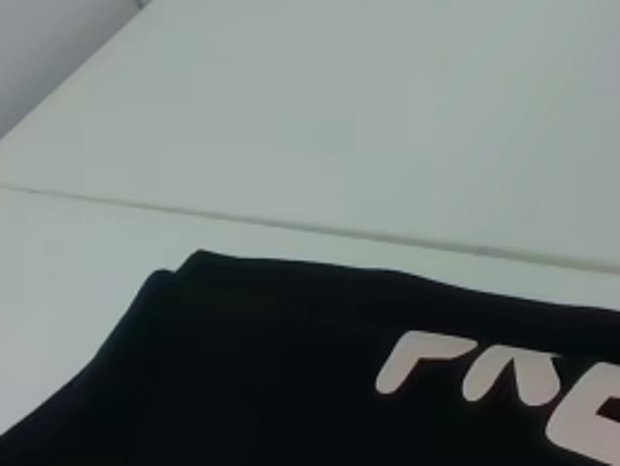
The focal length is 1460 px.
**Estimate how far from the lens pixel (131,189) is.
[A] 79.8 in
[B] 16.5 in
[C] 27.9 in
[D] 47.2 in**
C

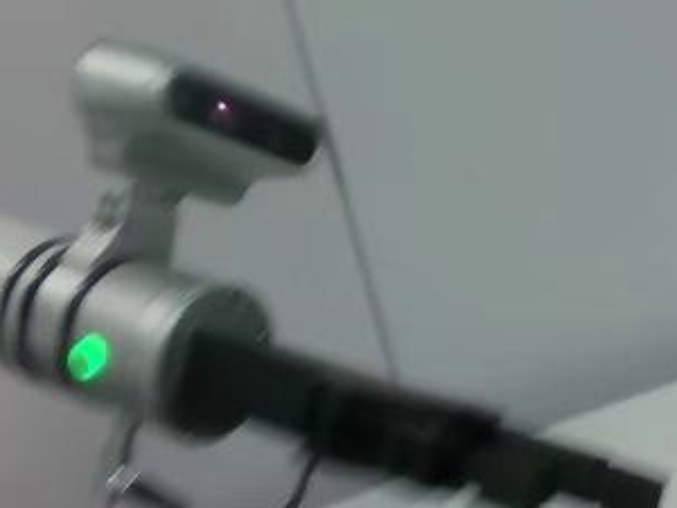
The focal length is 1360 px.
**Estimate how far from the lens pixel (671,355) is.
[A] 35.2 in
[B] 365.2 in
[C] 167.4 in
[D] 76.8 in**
A

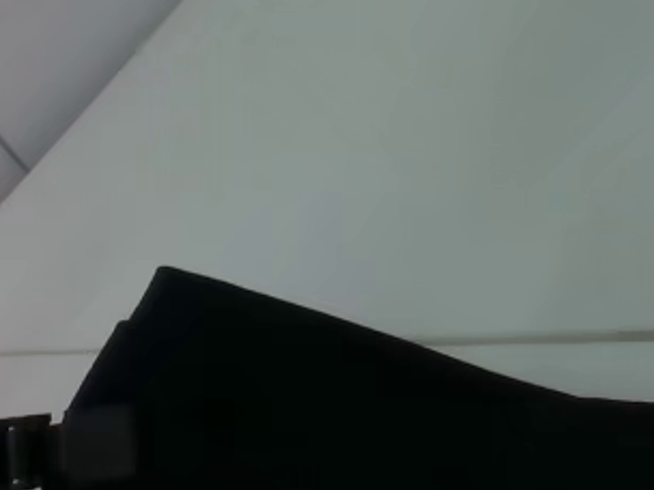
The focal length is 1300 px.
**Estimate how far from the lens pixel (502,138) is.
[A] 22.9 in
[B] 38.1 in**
A

